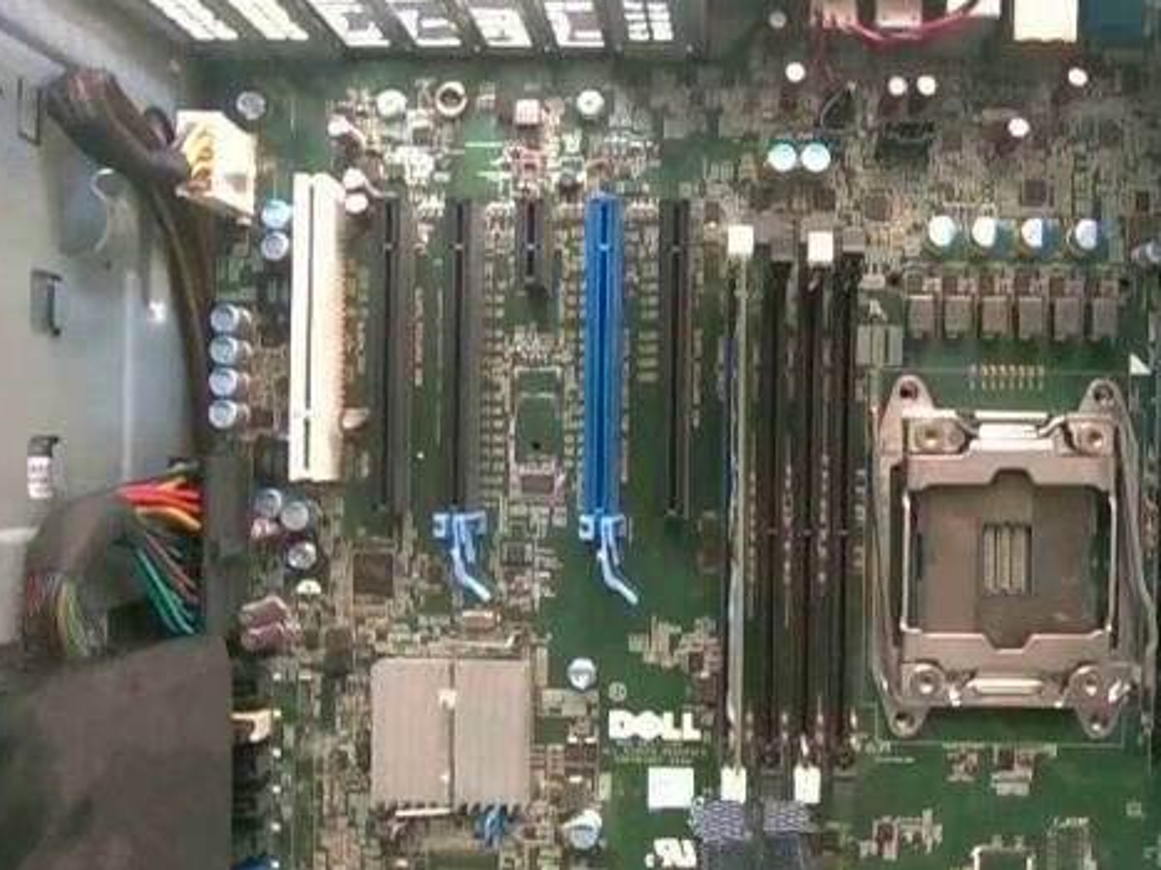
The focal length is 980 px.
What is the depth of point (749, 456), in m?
0.283
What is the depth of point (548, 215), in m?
0.280
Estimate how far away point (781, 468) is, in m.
0.283
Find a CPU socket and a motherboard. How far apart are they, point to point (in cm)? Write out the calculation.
CPU socket: pixel (998, 612), depth ~ 28.1 cm
Motherboard: pixel (789, 421), depth ~ 28.3 cm
Gap in the image plane ~ 8.2 cm
Depth gap = 28.3 - 28.1 = 0.2 cm
Total distance = sqrt(gap in the image plane**2 + depth gap**2) = sqrt(8.2**2 + 0.2**2) = 8.2 cm
